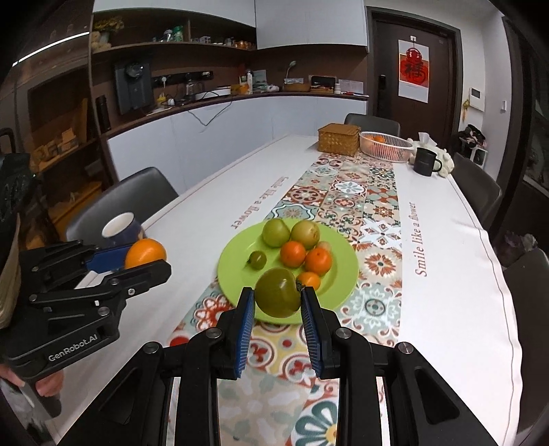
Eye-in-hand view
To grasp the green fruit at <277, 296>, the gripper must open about 2.3 cm.
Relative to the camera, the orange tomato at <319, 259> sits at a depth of 29.6 cm.
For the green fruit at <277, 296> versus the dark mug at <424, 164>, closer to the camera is the green fruit.
